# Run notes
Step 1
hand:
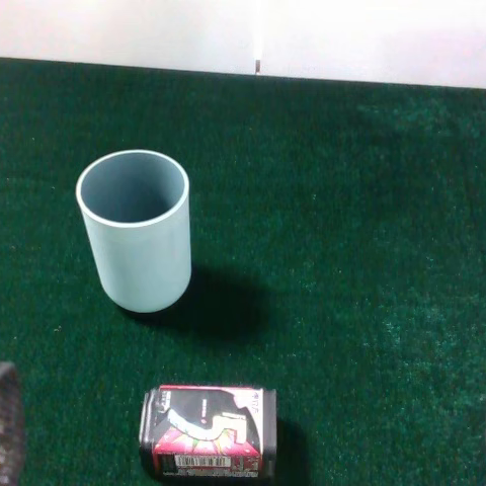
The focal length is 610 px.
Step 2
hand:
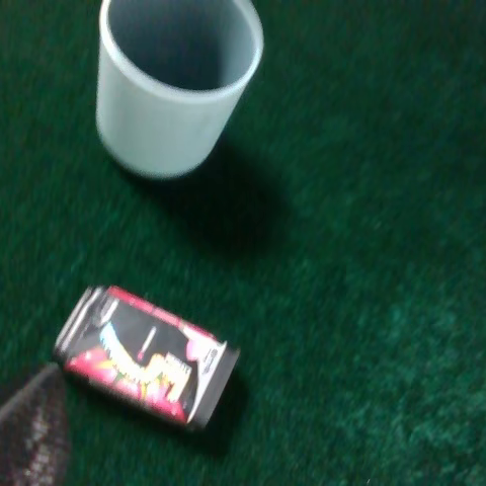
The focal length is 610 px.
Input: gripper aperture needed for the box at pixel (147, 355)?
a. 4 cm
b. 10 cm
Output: a
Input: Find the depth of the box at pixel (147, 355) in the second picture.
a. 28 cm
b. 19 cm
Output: a
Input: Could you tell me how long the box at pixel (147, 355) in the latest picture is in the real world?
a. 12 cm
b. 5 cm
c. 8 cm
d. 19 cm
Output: c
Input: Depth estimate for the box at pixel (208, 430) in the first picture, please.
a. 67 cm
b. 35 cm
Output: b
